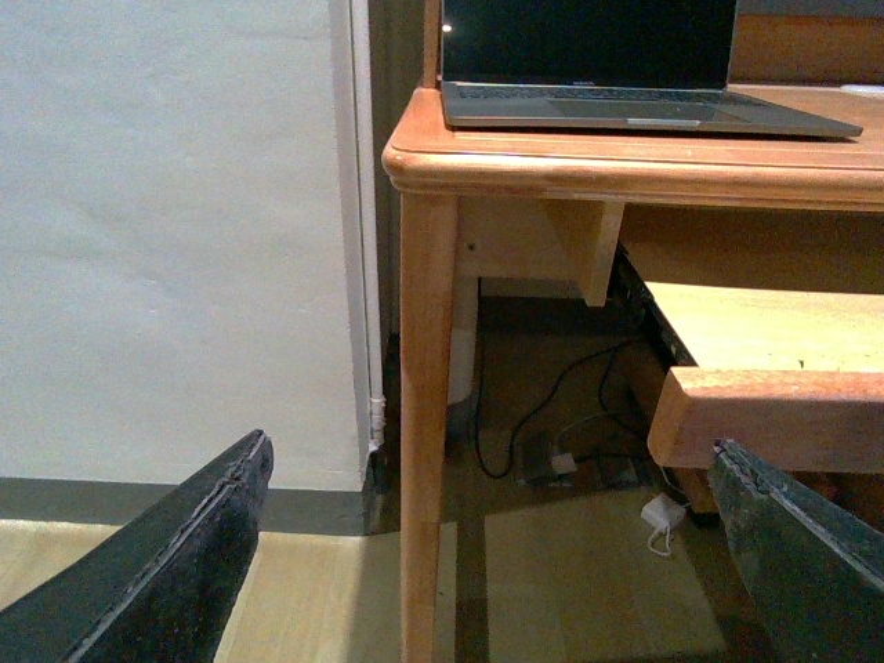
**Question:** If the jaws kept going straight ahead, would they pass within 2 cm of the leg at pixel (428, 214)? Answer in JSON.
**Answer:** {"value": false}

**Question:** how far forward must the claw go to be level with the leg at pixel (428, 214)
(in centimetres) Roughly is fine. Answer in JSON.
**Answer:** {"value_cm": 27}

